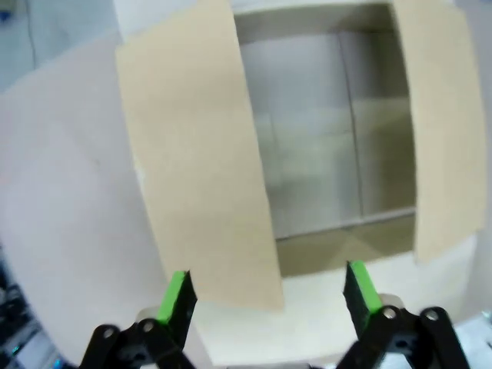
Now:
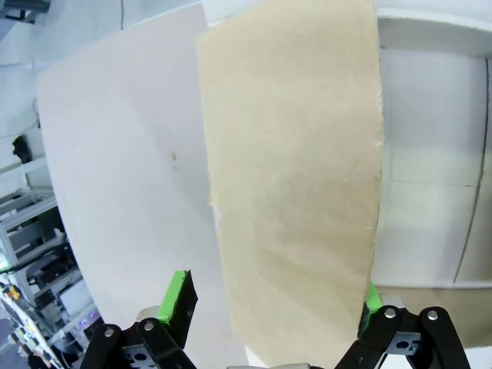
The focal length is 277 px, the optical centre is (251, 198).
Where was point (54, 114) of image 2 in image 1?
out of view
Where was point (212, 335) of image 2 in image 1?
hidden
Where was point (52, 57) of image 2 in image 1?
out of view
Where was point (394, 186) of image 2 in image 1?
[282, 146]
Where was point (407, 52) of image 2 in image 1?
[272, 43]
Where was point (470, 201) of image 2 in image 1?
[351, 144]
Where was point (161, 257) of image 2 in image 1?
[103, 262]
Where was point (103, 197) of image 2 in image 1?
[43, 217]
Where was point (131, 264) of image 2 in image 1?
[77, 279]
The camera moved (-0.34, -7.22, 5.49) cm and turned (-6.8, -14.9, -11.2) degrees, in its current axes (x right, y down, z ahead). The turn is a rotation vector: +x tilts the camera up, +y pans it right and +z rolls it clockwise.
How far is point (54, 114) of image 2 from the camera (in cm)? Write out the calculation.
In image 1: out of view, so can't triangulate
Depth ≈ 36.7 cm
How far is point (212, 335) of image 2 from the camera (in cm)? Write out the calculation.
In image 1: hidden, so can't triangulate
Depth ≈ 42.0 cm
